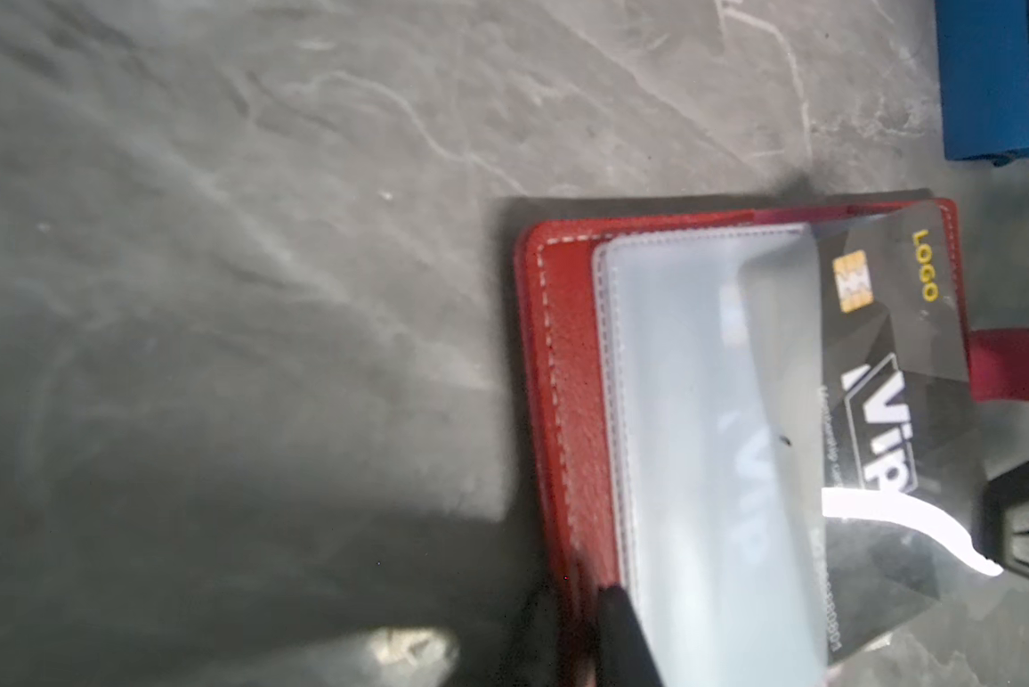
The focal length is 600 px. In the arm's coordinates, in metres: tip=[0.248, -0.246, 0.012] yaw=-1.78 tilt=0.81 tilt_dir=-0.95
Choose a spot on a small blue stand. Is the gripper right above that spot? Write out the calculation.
Small blue stand: at (970, 17)
Where the gripper would land: (552, 609)
Offset right in the image ~ 0.153 m
Offset up in the image ~ 0.139 m
Image right, in the arm's axes = (cos(yaw), sin(yaw)) = (cos(-1.78), sin(-1.78)) = (-0.208, -0.978)
Image up, in the arm's axes = (-sin(yaw), cos(yaw)) = (0.978, -0.208)
Move = offset right * image right + offset up * image up = 0.153 * (-0.208, -0.978) + 0.139 * (0.978, -0.208) = (0.104, -0.179) m
New position = tip + move = (0.248, -0.246) + (0.104, -0.179) = (0.352, -0.425) m
Length of the move = sqrt(0.104**2 + (-0.179)**2) = 0.207 m
Lined up (within 0.02 m)? 0.207 >= 0.02, so no
